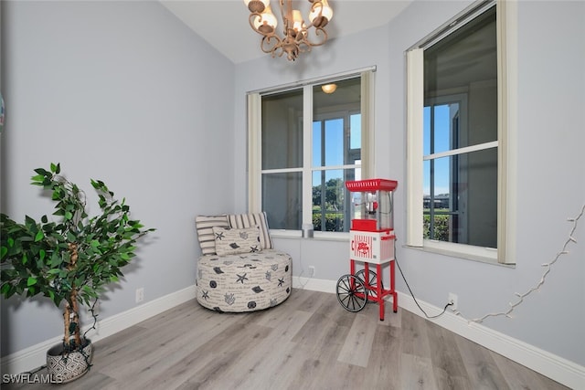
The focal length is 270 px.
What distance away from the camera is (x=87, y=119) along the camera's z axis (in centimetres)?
200

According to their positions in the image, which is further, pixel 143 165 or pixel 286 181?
pixel 286 181

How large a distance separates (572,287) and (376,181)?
55.4 inches

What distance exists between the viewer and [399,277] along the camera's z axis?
2719 mm

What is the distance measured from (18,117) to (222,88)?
2168mm

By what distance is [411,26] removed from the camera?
8.52ft

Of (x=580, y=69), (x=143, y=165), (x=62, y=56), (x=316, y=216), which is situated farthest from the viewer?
(x=316, y=216)

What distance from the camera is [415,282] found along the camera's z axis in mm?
2545

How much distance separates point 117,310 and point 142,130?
1543mm

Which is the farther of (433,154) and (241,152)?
(241,152)

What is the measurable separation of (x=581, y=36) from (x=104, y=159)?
3.25m

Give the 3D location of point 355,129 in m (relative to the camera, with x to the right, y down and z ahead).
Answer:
(0.74, -0.77, 3.14)

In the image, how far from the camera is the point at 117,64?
2.21 meters

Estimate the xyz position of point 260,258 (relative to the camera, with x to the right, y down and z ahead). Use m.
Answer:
(-0.32, 0.64, 2.73)

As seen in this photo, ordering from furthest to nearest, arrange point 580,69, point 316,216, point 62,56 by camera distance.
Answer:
point 316,216
point 62,56
point 580,69

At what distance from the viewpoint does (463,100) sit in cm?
236

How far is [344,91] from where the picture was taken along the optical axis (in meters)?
3.23

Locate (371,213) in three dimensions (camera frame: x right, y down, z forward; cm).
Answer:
(79, 18, 267)

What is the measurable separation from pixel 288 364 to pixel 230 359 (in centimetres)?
39

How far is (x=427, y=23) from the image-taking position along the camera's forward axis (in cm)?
244

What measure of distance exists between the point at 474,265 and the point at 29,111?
325cm

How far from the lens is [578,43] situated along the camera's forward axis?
5.04 ft

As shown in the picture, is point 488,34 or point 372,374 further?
point 488,34
